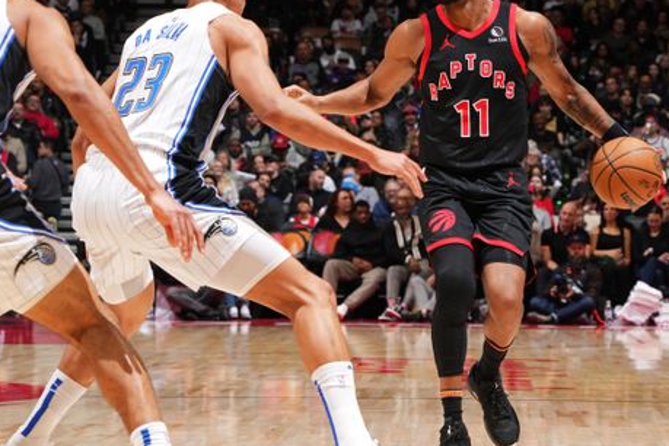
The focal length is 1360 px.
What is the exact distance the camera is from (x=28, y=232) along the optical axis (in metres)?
3.83

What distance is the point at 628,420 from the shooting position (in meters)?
6.54

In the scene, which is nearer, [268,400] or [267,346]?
[268,400]

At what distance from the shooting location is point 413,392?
25.3ft

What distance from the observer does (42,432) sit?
476 cm

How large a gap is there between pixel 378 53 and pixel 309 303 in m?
14.6

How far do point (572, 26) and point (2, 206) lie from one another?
16247 mm

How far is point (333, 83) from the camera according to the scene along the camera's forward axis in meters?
18.0

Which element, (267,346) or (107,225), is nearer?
(107,225)

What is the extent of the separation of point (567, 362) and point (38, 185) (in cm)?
781

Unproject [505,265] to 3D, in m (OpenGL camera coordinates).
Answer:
(0.67, -0.17, -5.32)

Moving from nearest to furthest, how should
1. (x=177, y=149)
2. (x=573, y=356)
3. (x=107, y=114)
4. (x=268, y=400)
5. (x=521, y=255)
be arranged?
1. (x=107, y=114)
2. (x=177, y=149)
3. (x=521, y=255)
4. (x=268, y=400)
5. (x=573, y=356)

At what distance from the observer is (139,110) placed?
4.55 metres

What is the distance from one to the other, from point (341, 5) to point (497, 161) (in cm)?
1510

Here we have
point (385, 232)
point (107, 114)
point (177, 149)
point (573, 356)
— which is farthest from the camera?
point (385, 232)

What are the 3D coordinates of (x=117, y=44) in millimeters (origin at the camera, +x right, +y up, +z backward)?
(-3242, 2669, -20399)

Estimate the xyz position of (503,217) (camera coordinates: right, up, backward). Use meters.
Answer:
(0.68, 0.02, -5.44)

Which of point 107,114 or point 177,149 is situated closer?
point 107,114

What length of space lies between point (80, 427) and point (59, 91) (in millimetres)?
2742

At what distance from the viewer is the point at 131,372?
12.9 feet

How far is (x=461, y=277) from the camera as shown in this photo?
203 inches

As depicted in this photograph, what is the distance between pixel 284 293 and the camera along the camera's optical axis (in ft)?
14.1

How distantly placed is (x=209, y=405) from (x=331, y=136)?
327cm
